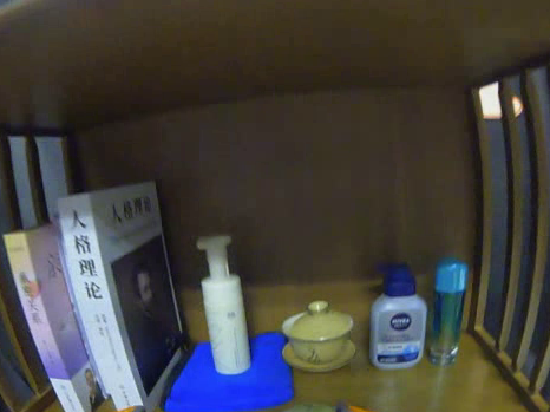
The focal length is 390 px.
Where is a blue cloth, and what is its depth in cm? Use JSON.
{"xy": [208, 391], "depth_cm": 38.2}
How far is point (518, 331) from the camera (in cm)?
32.3
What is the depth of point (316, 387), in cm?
40.2
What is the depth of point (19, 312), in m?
0.38
